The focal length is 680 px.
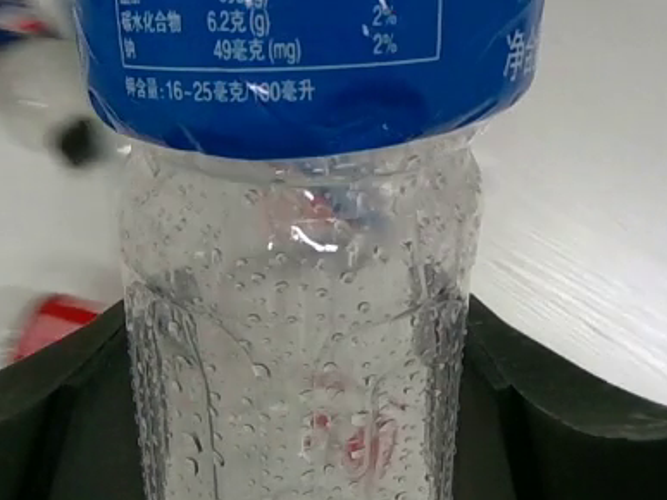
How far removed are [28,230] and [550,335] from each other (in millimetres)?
317

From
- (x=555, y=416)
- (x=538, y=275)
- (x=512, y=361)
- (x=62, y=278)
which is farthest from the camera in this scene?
(x=62, y=278)

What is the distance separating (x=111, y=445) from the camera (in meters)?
0.101

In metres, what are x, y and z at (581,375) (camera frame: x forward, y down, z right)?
(0.088, 0.016, 0.032)

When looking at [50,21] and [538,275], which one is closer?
[538,275]

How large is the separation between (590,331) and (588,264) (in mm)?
36

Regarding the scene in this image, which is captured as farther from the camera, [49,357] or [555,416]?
[49,357]

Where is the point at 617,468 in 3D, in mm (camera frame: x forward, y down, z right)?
(48, 15, 20)

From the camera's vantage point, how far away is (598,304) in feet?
1.213

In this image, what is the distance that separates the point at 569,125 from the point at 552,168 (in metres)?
0.028

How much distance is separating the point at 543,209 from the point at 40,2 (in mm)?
362

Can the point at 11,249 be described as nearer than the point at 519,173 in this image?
No

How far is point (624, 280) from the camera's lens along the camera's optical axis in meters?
0.371

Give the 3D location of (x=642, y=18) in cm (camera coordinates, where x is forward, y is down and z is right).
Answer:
(39.9, -13.9, 18.6)

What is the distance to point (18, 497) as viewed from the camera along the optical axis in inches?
2.84

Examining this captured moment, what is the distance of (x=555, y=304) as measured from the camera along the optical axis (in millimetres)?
373

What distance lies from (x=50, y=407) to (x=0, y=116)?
1.381 feet

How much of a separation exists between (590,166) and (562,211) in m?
0.031

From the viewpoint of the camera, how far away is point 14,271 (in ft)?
1.373

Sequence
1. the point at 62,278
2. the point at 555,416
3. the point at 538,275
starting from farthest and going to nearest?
the point at 62,278, the point at 538,275, the point at 555,416

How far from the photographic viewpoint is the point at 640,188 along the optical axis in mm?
379

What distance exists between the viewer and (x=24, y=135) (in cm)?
43.7

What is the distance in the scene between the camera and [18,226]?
0.424 metres
